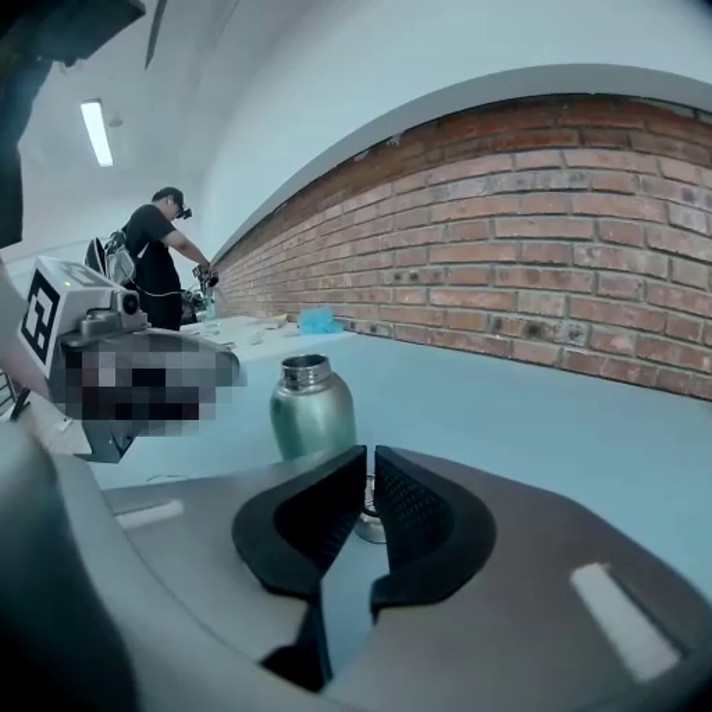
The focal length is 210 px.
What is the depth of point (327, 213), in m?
0.763
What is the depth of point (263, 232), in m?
1.190
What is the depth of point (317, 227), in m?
0.820
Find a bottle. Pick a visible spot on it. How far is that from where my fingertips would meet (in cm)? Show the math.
Where the fingertips would meet: pixel (359, 449), depth ~ 10.7 cm
Bottle: pixel (312, 403), depth ~ 14.2 cm
Ahead = object depth - fingertip depth = 14.2 - 10.7 = 3.5 cm
Right of the fingertips ~ -3.5 cm
Down from the fingertips ~ -1.6 cm
Total distance = sqrt(ahead**2 + right**2 + down**2) = sqrt(3.5**2 + (-3.5)**2 + (-1.6)**2) = 5.2 cm
